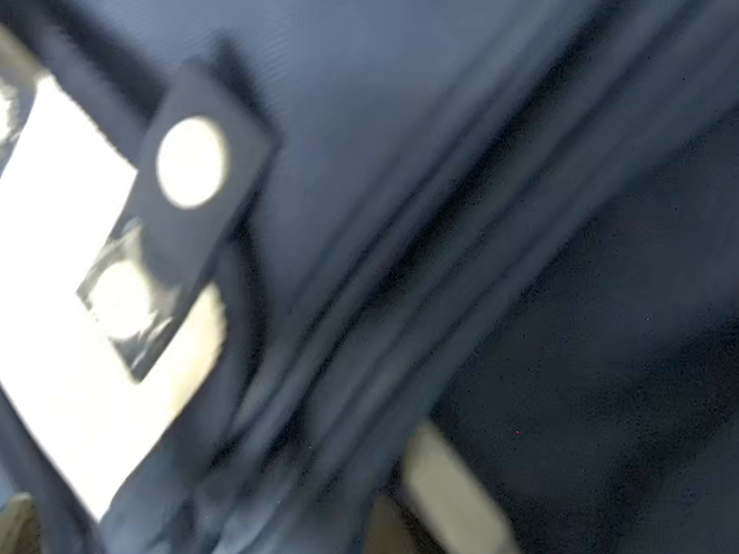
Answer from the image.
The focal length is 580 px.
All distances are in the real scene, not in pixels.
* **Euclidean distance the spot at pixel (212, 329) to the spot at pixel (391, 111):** 1.8 in
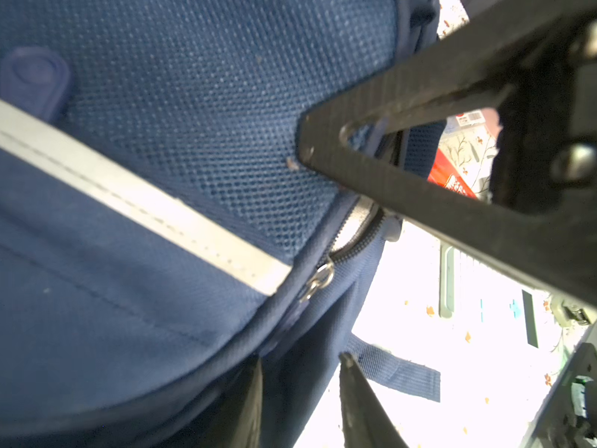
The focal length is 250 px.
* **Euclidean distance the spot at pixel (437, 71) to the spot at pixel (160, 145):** 2.8 in
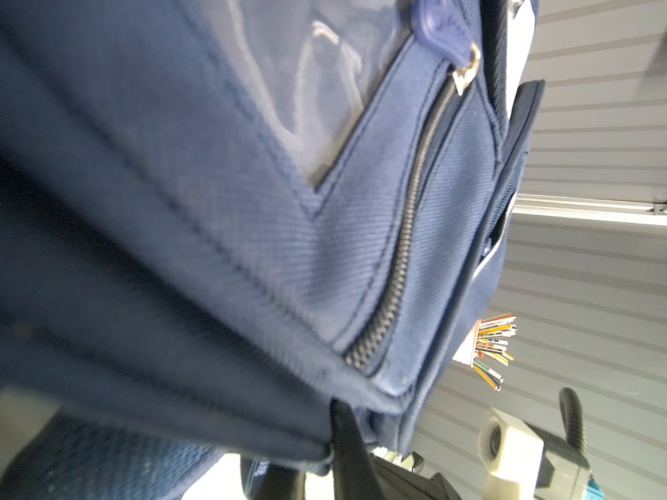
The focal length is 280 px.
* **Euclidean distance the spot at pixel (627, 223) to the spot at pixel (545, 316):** 10.8 in
